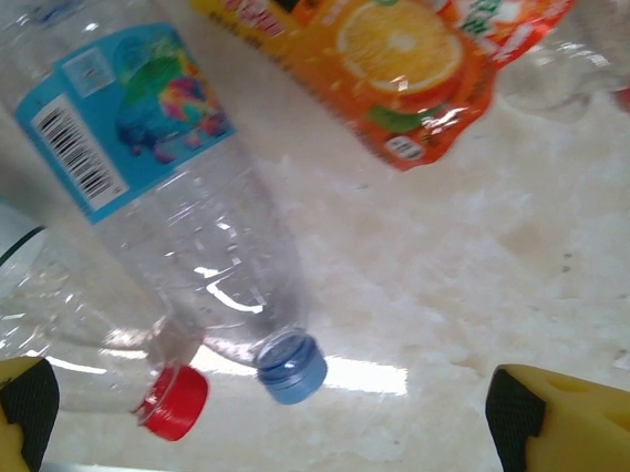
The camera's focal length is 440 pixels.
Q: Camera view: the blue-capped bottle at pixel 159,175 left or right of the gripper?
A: left
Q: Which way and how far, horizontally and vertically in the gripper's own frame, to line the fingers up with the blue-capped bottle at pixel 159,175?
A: left 3.8 centimeters, up 2.2 centimeters
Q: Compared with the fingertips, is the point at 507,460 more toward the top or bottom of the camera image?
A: bottom
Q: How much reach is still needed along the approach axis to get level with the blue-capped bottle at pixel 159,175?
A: around 7.0 centimeters
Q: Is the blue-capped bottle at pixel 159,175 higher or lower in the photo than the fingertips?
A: higher
